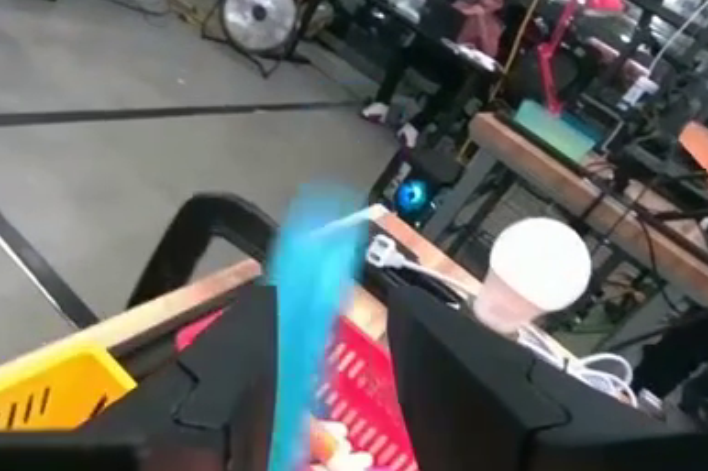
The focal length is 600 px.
[request] gripper aperture needed for the white-globed lamp?
A: 7 cm B: 12 cm
[reply] A
[request] From the camera, how far is the white-globed lamp?
A: 3 cm B: 35 cm C: 16 cm D: 7 cm
[reply] B
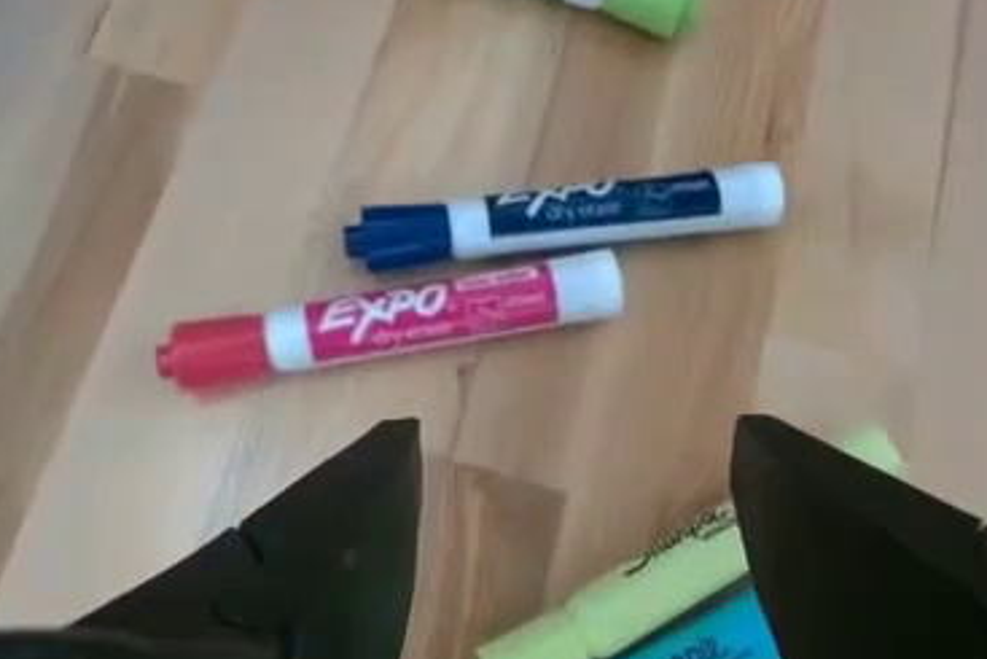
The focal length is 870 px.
[request] From the camera, how far is the pink marker located at <558, 291>?
A: 48 cm B: 23 cm C: 100 cm
[reply] B
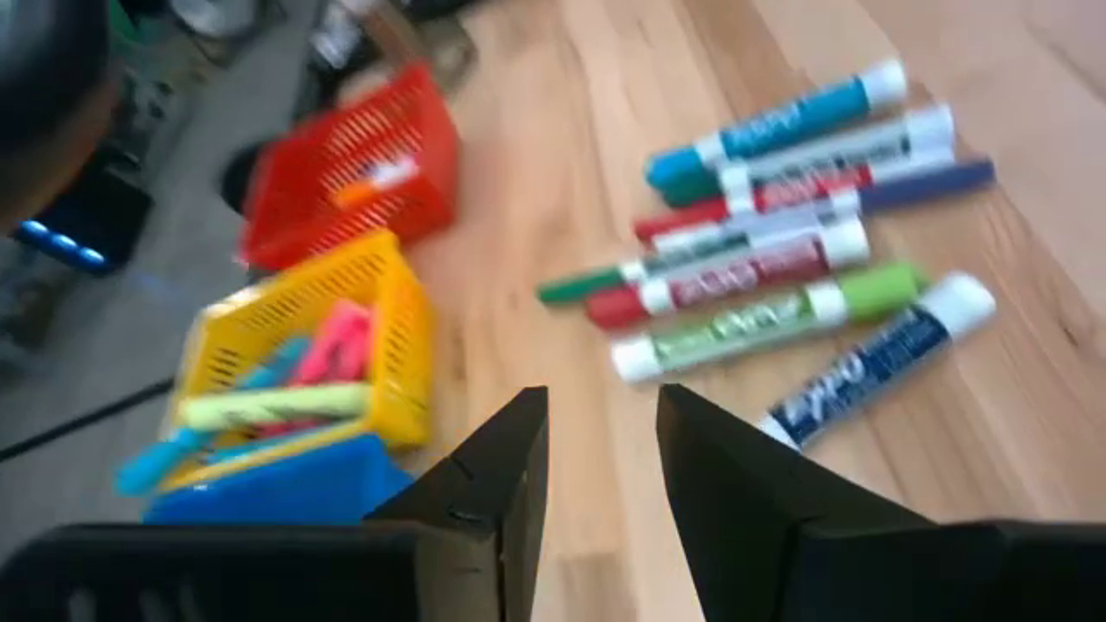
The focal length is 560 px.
[request] From the camera, how far is the green marker located at <858, 296>?
A: 21 cm B: 69 cm C: 11 cm D: 38 cm
[reply] A
